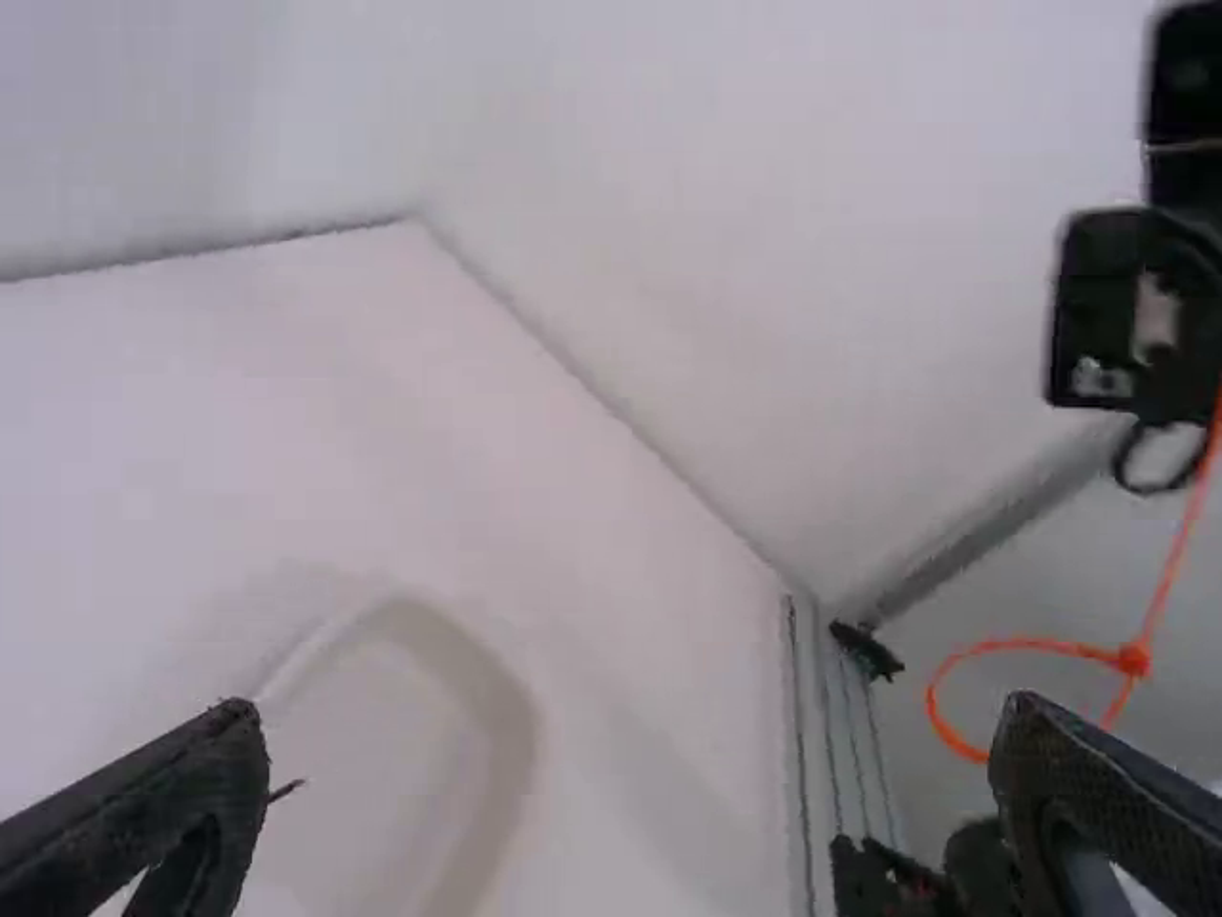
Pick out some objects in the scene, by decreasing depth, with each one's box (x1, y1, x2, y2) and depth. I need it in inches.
- black plastic clip: [829, 621, 905, 682]; 36.5 in
- black electronic device: [1044, 0, 1222, 493]; 9.4 in

